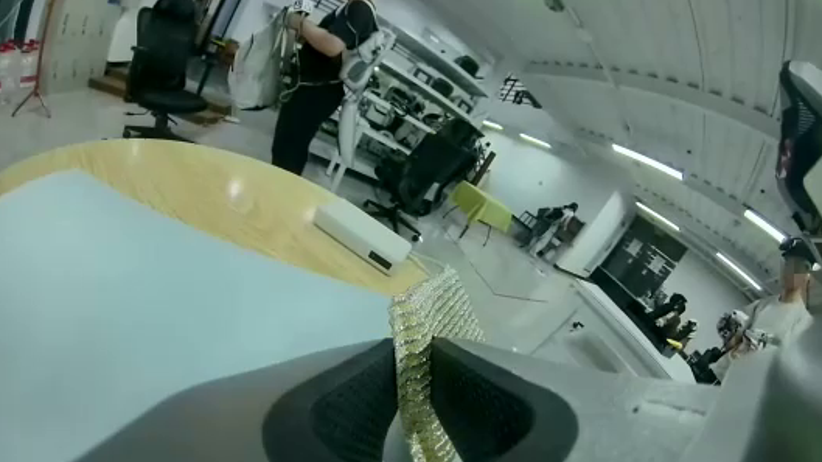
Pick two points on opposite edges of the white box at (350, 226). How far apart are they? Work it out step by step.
Actual size: about 13.8 cm
Endpoints: (318, 205), (401, 260)
Size in the image = sqrt((401 - 318)^2 + (260 - 205)^2) = 100 px
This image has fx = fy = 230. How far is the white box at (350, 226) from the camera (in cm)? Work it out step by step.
Distance from the camera = focal length * actual size / size in the image = 230 * 13.8 / 100 = 31.7 cm
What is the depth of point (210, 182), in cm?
25.3
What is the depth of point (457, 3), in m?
2.560
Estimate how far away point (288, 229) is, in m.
0.275
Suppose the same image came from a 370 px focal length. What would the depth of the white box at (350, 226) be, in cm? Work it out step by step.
Distance from the camera = focal length * actual size / size in the image = 370 * 13.8 / 100 = 51.1 cm
